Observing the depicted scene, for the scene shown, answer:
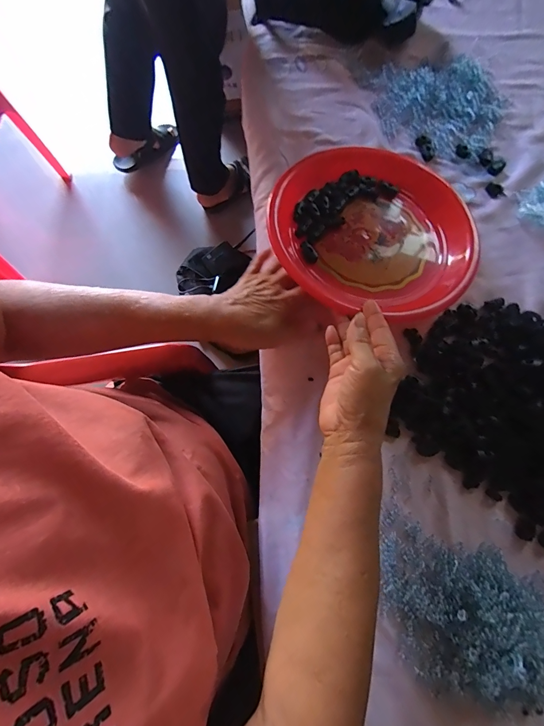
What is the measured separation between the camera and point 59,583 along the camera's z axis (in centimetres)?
17.9

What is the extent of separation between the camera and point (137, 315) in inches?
13.68

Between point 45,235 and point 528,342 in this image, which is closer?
point 528,342

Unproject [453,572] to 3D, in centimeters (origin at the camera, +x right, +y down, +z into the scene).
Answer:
(18.5, 21.3, 34.5)

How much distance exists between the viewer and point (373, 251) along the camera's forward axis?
1.397 ft

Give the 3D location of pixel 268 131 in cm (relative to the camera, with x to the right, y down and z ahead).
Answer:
(-0.5, -33.0, 48.3)

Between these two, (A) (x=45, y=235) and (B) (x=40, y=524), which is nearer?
(B) (x=40, y=524)

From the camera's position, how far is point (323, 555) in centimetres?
26.8

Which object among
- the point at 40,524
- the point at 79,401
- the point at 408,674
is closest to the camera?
the point at 40,524

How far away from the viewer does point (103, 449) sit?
0.827 ft

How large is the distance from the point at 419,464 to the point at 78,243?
1.162 metres

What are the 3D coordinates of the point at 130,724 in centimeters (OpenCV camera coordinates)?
(-7.1, 18.3, 17.1)

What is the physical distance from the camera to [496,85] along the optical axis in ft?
1.659

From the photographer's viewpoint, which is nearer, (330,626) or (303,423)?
(330,626)

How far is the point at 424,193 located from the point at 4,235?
3.675 ft

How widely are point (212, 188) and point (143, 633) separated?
39.78 inches

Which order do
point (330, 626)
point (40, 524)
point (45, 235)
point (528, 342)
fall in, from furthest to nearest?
point (45, 235), point (528, 342), point (330, 626), point (40, 524)

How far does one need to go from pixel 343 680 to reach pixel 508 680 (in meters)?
0.193

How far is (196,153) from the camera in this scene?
2.832 feet

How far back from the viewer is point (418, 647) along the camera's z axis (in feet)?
1.095

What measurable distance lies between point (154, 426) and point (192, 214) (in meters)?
0.971

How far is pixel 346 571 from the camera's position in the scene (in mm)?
255
